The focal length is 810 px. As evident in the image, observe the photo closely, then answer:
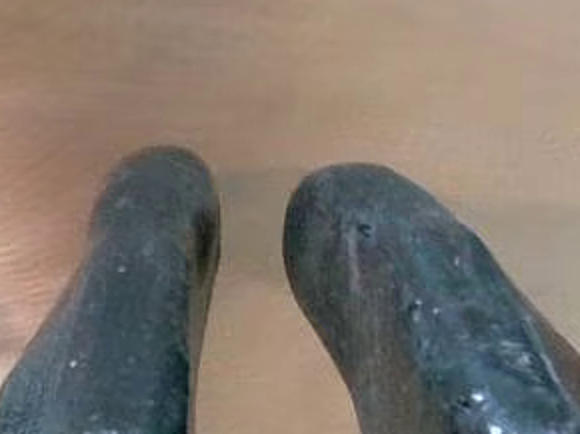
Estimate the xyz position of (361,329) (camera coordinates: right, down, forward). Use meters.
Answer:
(0.007, 0.010, 0.079)

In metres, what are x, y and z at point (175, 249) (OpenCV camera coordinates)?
(-0.011, 0.003, 0.074)

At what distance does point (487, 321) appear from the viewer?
67mm

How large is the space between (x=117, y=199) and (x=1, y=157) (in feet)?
0.080

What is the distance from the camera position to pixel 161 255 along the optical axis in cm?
7.2

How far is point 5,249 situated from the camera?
0.325ft

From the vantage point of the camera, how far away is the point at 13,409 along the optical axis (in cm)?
6.3

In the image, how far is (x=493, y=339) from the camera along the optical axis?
0.066 m

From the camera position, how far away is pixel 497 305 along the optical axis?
0.069m

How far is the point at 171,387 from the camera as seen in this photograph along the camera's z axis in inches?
2.44

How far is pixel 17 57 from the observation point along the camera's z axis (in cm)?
9.5

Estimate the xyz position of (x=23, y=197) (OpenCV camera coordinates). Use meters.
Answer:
(-0.034, -0.003, 0.099)

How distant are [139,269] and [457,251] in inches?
1.12

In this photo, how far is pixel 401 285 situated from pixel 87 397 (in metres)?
0.029

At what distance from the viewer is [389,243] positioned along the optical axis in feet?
0.247

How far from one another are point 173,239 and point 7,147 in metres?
0.034
